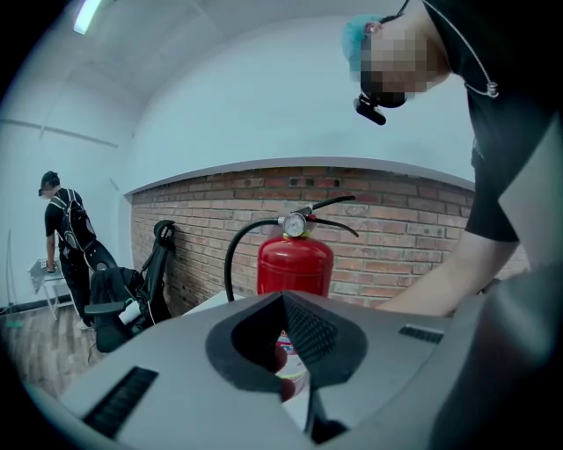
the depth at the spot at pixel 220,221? 734 millimetres
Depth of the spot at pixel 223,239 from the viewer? 726 millimetres
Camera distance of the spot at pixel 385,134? 346 millimetres
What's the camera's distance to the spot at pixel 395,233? 473 millimetres
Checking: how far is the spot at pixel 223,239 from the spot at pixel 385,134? 894 millimetres
